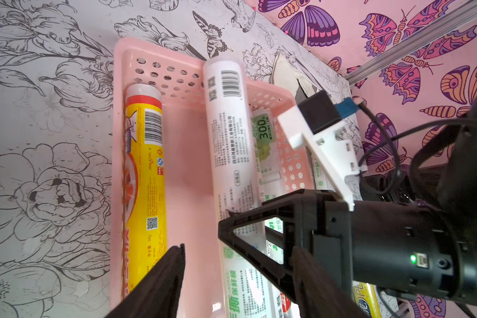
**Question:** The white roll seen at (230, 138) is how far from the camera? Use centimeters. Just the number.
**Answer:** 17.6

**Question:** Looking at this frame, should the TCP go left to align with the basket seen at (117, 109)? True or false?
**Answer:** true

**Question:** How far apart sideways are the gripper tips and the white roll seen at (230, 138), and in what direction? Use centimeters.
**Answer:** 1.0 left

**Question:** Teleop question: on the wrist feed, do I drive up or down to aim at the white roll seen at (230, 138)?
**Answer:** up

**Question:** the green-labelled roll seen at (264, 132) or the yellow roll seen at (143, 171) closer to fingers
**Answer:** yellow roll

